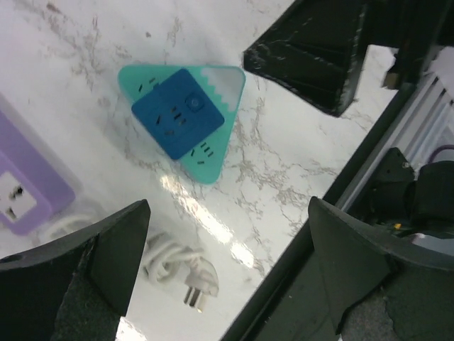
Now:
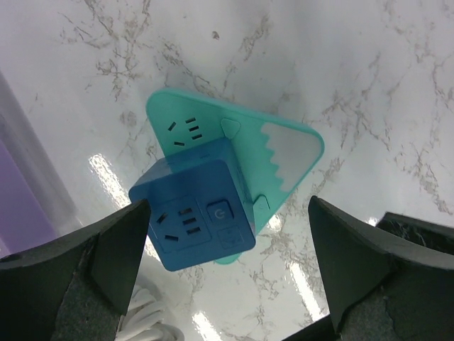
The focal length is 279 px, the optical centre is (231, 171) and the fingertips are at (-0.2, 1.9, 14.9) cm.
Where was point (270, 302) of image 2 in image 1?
[259, 221]
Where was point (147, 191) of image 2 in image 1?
[143, 102]
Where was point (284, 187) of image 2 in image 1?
[230, 108]
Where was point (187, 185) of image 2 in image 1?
[168, 93]
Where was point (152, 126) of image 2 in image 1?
[126, 92]
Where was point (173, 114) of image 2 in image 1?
[139, 79]
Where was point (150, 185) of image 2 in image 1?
[144, 98]
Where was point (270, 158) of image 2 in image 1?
[214, 91]
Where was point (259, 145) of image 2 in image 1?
[204, 85]
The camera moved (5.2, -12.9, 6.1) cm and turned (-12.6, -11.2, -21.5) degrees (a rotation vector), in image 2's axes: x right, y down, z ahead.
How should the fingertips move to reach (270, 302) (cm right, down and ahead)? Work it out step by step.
In image 1: (259, 221)
Lens distortion: small
Without the rotation = (259, 221) rotated by (12.6, 11.2, 21.5) degrees = (304, 178)
Parallax in y = 178 - 302 = -124 px
Pixels from centre = 178 - 171 = 7 px
Depth = (focal length * move down - pixels from centre * move ahead) / parallax = (279 * (-12.9) - 7 * 6.1) / (-124) = (-3599.1 - 42.7) / (-124) = -3641.8 / (-124) = 29.4 cm
Right of the camera = (x - centre x) * depth / focal length = (270 - 231) * 29.4 / 279 = 4.1 cm
Down from the camera = (y - centre y) * depth / focal length = (302 - 171) * 29.4 / 279 = 13.8 cm
From the fingertips = (right, down, depth) - fingertips = (4.1, 13.8, 29.4) - (-0.2, 1.9, 14.9) = (4.3, 11.9, 14.5) cm
If I closed now, would that point be between the fingertips? no
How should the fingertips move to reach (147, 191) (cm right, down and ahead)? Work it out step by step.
In image 1: (143, 102)
Lens distortion: small
Without the rotation = (143, 102) rotated by (12.6, 11.2, 21.5) degrees = (238, 17)
Parallax in y = 17 - 191 = -174 px
Pixels from centre = 17 - 171 = -154 px
Depth = (focal length * move down - pixels from centre * move ahead) / parallax = (279 * (-12.9) - (-154) * 6.1) / (-174) = (-3599.1 - (-939.4)) / (-174) = -2659.7 / (-174) = 15.3 cm
Right of the camera = (x - centre x) * depth / focal length = (147 - 231) * 15.3 / 279 = -4.6 cm
Down from the camera = (y - centre y) * depth / focal length = (191 - 171) * 15.3 / 279 = 1.1 cm
From the fingertips = (right, down, depth) - fingertips = (-4.6, 1.1, 15.3) - (-0.2, 1.9, 14.9) = (-4.4, -0.8, 0.4) cm
If I closed now, would that point be between the fingertips? maybe
